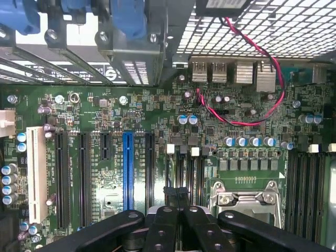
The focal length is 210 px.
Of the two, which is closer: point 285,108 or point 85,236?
point 85,236

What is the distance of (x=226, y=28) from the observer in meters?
0.112

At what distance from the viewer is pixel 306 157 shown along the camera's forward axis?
8.18 inches

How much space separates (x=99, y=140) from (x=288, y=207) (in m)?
0.204

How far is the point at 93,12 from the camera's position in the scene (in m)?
0.082

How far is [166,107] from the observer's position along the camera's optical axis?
0.652 feet

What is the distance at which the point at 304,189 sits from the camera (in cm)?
21.1

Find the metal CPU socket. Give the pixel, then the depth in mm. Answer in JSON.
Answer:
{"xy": [247, 197], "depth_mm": 205}

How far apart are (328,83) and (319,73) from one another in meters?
0.040

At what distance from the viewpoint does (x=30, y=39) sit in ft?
0.287

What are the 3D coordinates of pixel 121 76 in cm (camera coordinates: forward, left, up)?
(14.5, 3.3, 3.6)

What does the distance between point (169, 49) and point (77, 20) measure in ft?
0.245

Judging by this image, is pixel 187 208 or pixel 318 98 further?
pixel 318 98

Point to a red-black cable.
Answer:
[282, 83]

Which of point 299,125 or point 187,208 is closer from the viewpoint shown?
point 187,208

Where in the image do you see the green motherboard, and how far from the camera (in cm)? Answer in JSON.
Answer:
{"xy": [157, 115], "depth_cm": 19.9}

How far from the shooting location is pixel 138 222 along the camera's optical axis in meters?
0.095

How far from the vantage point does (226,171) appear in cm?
20.7

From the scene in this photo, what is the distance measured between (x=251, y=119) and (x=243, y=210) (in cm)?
9.2

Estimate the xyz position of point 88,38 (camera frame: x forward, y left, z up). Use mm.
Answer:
(88, 34, 39)
